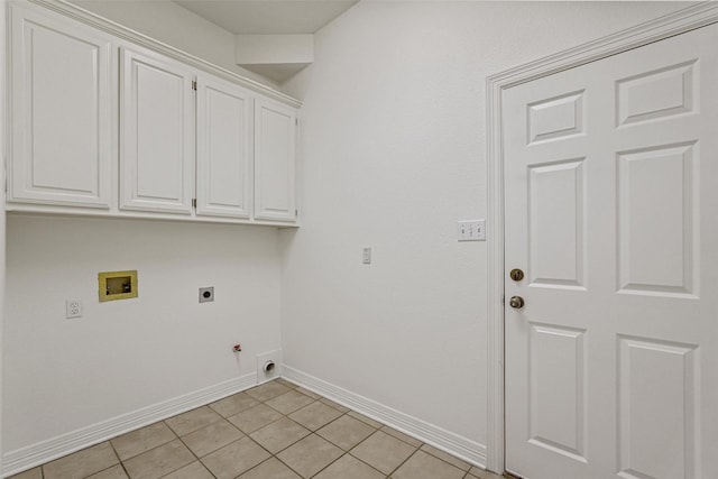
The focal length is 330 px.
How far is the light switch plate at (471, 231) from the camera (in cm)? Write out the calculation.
Endpoints: (457, 230), (485, 230)
Actual size ≈ 15.3 cm
Apparent size = 485 - 457 = 28 px
Depth = focal length × actual size / apparent size = 330 × 15.3 / 28 = 180.3 cm
